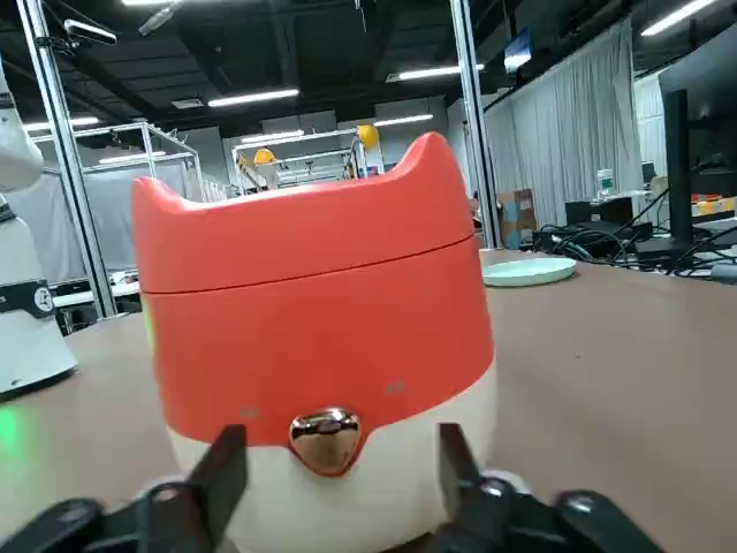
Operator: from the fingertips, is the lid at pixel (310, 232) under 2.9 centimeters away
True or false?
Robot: False.
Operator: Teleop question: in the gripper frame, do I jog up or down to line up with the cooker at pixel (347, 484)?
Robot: It's down in the gripper's frame.
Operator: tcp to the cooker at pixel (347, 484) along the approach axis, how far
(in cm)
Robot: That'd be 1.4 centimeters.
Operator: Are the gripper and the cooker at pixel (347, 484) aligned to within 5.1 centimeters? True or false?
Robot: True.
